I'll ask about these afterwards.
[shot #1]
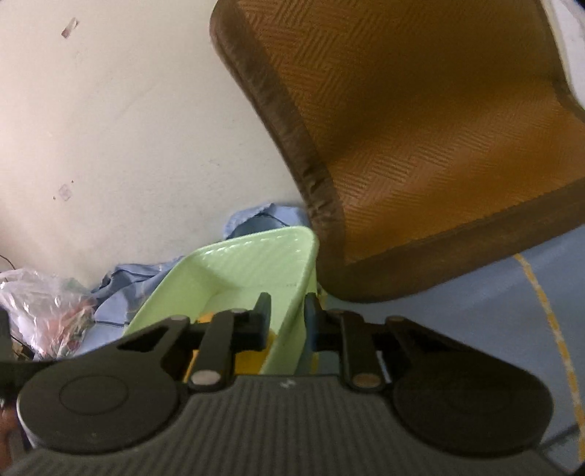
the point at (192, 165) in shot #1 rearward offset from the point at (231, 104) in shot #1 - 4.8 centimetres
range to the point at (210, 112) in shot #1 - 26.1 centimetres
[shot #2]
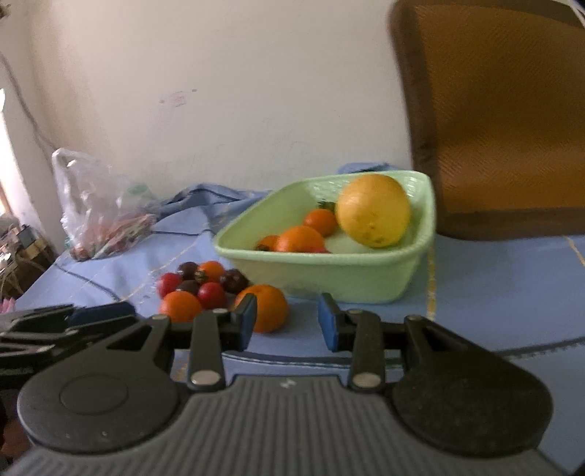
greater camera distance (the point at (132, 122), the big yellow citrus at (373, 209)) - the point at (132, 122)
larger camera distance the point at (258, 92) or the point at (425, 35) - the point at (258, 92)
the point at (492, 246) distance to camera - 19.6 centimetres
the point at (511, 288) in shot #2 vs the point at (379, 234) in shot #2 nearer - the point at (511, 288) in shot #2
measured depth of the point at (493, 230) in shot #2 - 21.1 centimetres
